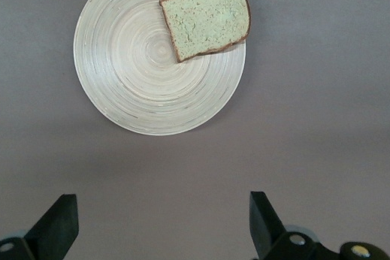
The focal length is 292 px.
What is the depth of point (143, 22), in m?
0.534
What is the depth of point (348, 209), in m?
0.565
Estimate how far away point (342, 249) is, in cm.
9.8
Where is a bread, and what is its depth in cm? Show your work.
Pixel: (206, 21)
Opposite edges: (169, 31), (248, 6)
Size in the image = √((248 − 169)² + (31 − 6)²) = 83 px
True size ≈ 14.1 cm
Depth = focal length × true size ÷ size in the image = 292 × 14.1 ÷ 83 = 49.6 cm
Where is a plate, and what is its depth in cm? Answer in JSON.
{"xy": [129, 70], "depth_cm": 54.1}
